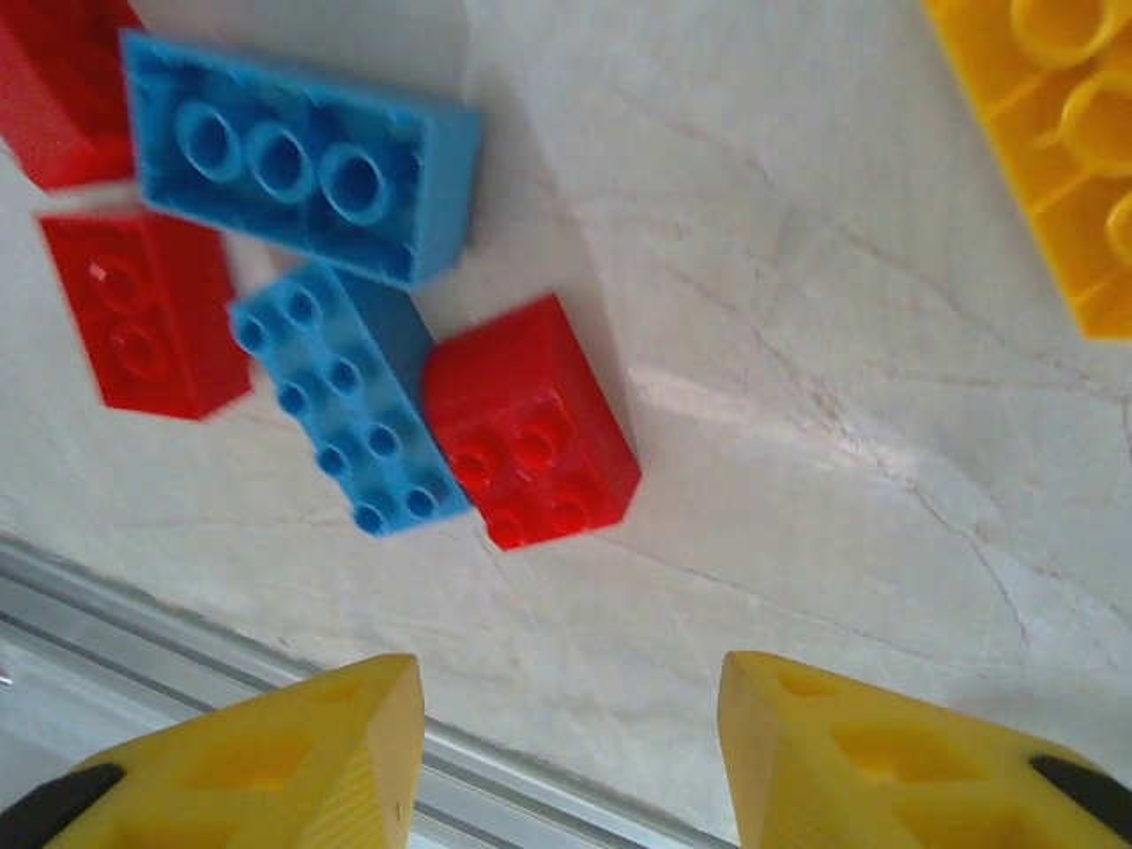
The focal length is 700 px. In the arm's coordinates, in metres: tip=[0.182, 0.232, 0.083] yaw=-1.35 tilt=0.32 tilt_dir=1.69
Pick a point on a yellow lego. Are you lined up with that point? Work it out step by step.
Yellow lego: at (1062, 160)
Spot straight below the gripper: (667, 456)
Gap right in the picture ≈ 0.056 m
Gap up in the picture ≈ 0.063 m
Picture right, in the arm's axes = (cos(yaw), sin(yaw)) = (cos(-1.35), sin(-1.35)) = (0.219, -0.976)
Picture up, in the arm's axes = (-sin(yaw), cos(yaw)) = (0.976, 0.219)
Move = gap right × picture right + gap up × picture up = 0.056 × (0.219, -0.976) + 0.063 × (0.976, 0.219) = (0.074, -0.041) m
Goal = tip + move = (0.182, 0.232) + (0.074, -0.041) = (0.256, 0.191) m
Distance to move = √(0.074² + (-0.041)²) = 0.085 m
Lined up (within 0.02 m)? 0.085 ≥ 0.02, so no
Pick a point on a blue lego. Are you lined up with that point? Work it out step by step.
Blue lego: at (345, 398)
Spot straight below the gripper: (667, 456)
Gap right in the picture ≈ -0.065 m
Gap up in the picture ≈ 0.016 m
Picture right, in the arm's axes = (cos(yaw), sin(yaw)) = (cos(-1.35), sin(-1.35)) = (0.219, -0.976)
Picture up, in the arm's axes = (-sin(yaw), cos(yaw)) = (0.976, 0.219)
Move = gap right × picture right + gap up × picture up = -0.065 × (0.219, -0.976) + 0.016 × (0.976, 0.219) = (0.001, 0.067) m
Goal = tip + move = (0.182, 0.232) + (0.001, 0.067) = (0.183, 0.299) m
Distance to move = √(0.001² + 0.067²) = 0.067 m
Lined up (within 0.02 m)? 0.067 ≥ 0.02, so no
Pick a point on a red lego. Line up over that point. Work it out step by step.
Red lego: at (533, 423)
Spot straight below the gripper: (667, 456)
Gap right in the picture ≈ -0.023 m
Gap up in the picture ≈ 0.014 m
Picture right, in the arm's axes = (cos(yaw), sin(yaw)) = (cos(-1.35), sin(-1.35)) = (0.219, -0.976)
Picture up, in the arm's axes = (-sin(yaw), cos(yaw)) = (0.976, 0.219)
Move = gap right × picture right + gap up × picture up = -0.023 × (0.219, -0.976) + 0.014 × (0.976, 0.219) = (0.009, 0.026) m
Goal = tip + move = (0.182, 0.232) + (0.009, 0.026) = (0.191, 0.258) m
Distance to move = √(0.009² + 0.026²) = 0.028 m
Lined up before moving (within 0.02 m)? 0.028 ≥ 0.02, so no
